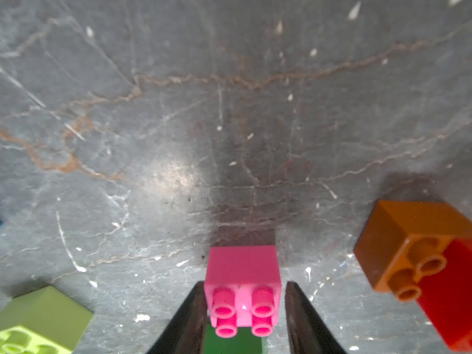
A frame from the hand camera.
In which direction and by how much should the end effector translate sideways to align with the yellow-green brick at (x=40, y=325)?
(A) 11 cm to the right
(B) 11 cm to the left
(B) 11 cm to the left

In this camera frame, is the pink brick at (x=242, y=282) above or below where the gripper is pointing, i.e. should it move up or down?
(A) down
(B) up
(B) up

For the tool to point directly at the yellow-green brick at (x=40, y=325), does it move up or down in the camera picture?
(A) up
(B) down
(B) down

